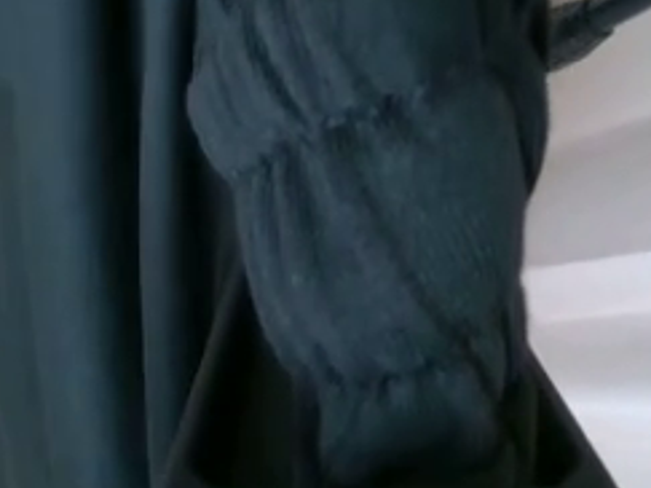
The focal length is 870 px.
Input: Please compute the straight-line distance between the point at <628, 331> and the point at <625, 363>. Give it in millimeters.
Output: 53 millimeters
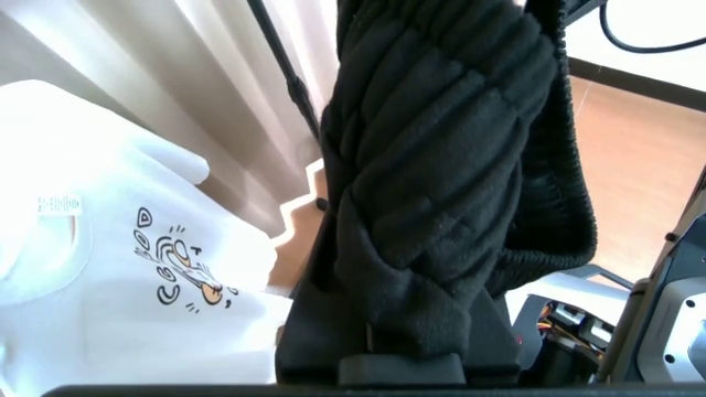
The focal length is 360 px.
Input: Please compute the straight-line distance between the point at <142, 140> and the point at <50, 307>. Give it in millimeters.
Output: 373 millimeters
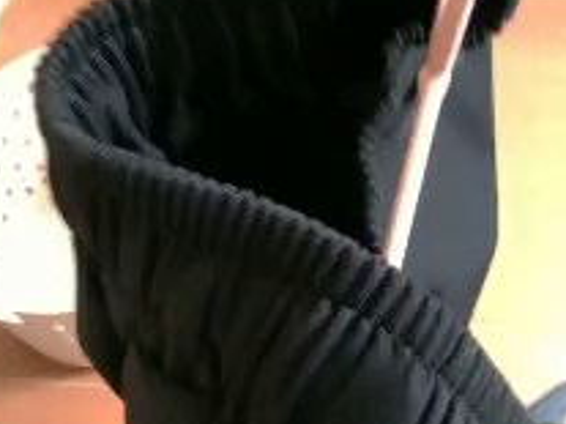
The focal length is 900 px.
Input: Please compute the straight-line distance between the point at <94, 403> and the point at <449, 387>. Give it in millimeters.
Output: 1259 millimeters
